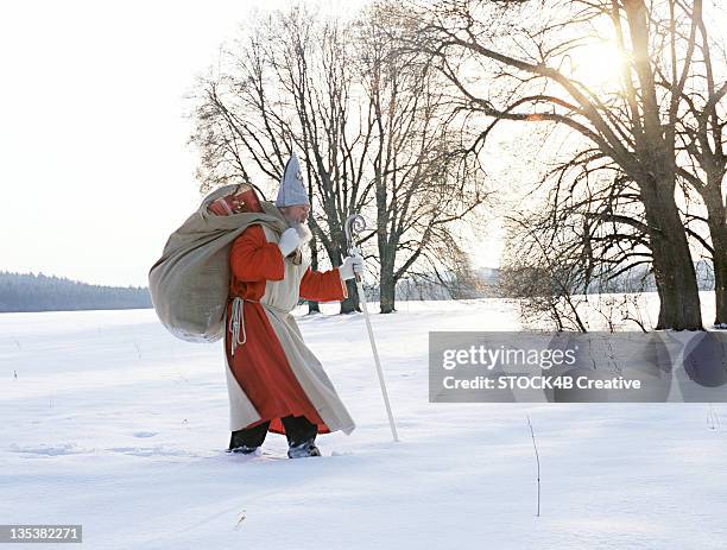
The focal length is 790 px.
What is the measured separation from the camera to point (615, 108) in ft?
40.9

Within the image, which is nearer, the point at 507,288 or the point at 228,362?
the point at 228,362

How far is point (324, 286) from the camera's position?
4891 mm

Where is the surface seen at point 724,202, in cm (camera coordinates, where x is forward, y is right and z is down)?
(1409, 643, -129)

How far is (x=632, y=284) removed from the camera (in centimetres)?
1230

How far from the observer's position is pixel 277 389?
4.38 metres

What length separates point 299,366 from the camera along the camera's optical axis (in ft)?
14.6

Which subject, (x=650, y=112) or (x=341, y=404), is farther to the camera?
(x=650, y=112)

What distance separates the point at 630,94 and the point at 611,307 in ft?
10.9

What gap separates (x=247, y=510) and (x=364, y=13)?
21.7 metres

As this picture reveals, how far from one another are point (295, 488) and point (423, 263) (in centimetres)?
2487

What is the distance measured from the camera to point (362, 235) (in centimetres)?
2759

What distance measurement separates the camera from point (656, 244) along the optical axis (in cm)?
1247

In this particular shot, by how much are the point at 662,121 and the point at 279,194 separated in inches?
370

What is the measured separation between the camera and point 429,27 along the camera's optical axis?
12.0 meters

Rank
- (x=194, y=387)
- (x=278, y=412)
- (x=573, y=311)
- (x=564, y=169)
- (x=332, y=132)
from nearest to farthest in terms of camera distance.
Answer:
(x=278, y=412), (x=194, y=387), (x=573, y=311), (x=564, y=169), (x=332, y=132)

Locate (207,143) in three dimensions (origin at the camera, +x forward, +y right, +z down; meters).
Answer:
(28.25, -5.59, -4.72)

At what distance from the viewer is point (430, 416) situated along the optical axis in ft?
19.3

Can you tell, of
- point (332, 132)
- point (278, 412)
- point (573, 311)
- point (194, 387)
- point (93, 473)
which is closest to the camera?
point (93, 473)

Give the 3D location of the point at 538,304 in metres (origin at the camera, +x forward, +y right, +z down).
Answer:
(11.10, 2.46, 0.42)

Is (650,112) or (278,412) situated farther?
(650,112)

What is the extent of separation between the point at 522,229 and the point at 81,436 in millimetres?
7949

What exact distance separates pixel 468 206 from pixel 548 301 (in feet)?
9.36
